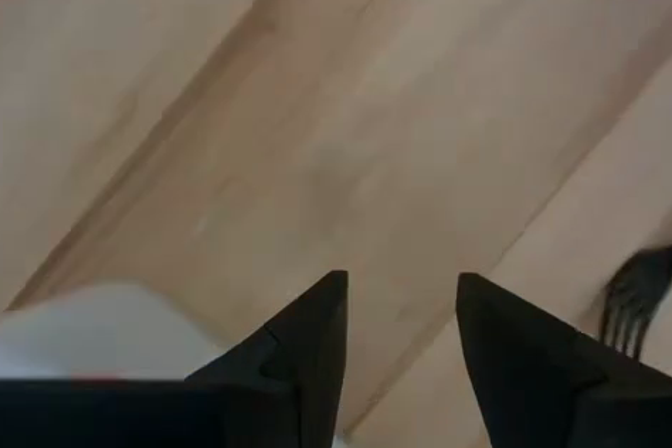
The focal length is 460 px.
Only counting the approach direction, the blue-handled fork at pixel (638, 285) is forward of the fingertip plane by 8.2 cm.
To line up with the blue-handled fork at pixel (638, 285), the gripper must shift right.
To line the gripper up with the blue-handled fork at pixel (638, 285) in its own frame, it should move 10.8 cm to the right and 4.1 cm down.
